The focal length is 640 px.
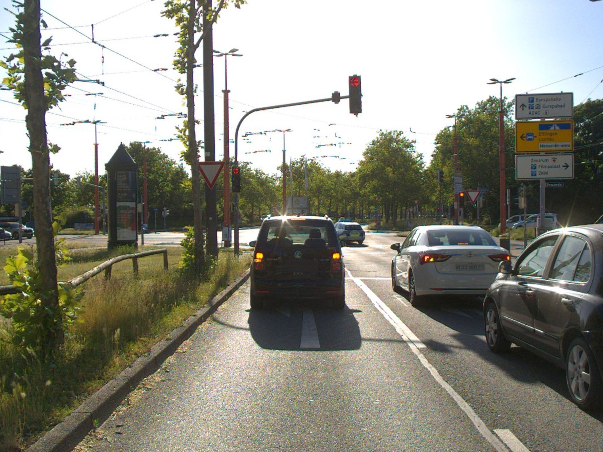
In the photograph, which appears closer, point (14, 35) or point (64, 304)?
point (14, 35)

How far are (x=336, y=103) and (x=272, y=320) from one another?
1132 cm

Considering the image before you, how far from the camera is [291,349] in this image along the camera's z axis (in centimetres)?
777

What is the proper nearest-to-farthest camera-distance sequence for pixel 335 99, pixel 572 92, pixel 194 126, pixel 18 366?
pixel 18 366 < pixel 194 126 < pixel 335 99 < pixel 572 92

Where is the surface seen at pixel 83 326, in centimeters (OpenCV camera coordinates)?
(-255, 112, 751)

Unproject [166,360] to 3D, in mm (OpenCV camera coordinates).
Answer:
(-1462, 1390, 6948)

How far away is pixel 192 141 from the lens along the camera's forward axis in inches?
605

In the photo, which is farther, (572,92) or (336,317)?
(572,92)

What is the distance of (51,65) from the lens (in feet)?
21.9

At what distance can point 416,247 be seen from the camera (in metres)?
12.4

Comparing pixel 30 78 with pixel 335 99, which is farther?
pixel 335 99

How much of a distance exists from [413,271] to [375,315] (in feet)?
7.19

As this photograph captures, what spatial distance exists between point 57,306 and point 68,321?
1.02 ft

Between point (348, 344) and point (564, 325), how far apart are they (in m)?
3.19

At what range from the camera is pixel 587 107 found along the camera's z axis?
7185 cm

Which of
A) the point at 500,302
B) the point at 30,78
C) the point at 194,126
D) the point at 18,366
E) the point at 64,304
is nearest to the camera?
the point at 18,366

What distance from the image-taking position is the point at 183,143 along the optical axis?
15.5m

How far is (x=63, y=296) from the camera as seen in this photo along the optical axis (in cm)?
675

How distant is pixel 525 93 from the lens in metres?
25.7

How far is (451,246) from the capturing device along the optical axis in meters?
11.4

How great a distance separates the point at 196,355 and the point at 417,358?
2524 millimetres

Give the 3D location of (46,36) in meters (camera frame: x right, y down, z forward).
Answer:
(-2.63, -1.87, 6.62)

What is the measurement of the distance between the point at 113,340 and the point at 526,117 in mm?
22071
